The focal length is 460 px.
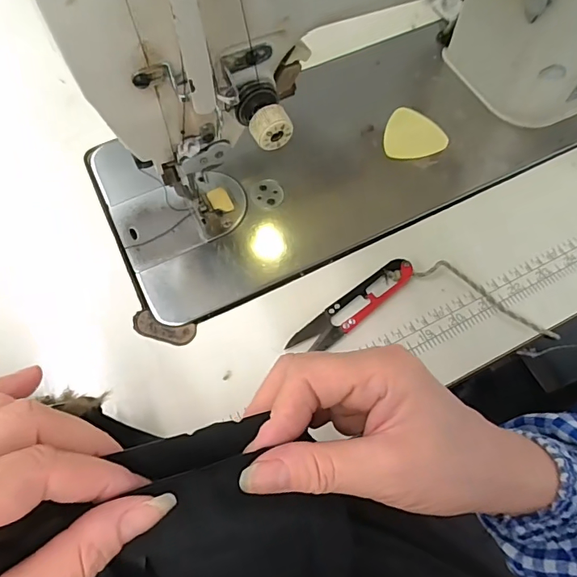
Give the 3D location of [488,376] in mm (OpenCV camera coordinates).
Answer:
(441, 193, 1007)

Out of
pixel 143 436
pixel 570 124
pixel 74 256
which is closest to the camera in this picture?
pixel 143 436

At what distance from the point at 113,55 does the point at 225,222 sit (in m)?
0.171

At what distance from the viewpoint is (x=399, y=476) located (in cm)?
19.0

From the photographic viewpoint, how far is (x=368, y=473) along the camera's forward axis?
0.189m

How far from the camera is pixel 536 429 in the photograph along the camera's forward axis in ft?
0.855

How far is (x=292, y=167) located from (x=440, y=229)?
0.421 ft

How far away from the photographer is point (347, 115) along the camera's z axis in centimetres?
39.9

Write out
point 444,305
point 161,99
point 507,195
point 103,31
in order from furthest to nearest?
point 507,195 > point 444,305 > point 161,99 > point 103,31

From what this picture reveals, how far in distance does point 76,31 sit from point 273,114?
0.290 feet

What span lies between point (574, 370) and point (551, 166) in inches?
34.14

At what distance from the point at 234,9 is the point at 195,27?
4.2 cm

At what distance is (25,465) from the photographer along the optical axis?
151 mm

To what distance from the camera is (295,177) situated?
1.244 ft

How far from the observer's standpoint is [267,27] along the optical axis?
20.6 centimetres

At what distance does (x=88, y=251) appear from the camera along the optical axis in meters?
0.463

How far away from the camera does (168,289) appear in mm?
405

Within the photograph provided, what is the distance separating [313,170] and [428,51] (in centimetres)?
17.7

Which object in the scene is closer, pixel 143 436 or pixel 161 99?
pixel 161 99

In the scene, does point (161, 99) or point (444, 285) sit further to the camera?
point (444, 285)

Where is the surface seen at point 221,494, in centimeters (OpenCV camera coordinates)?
(-2.8, 8.6, 19.0)

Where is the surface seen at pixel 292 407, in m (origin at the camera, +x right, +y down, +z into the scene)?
(0.002, 0.052, 0.199)
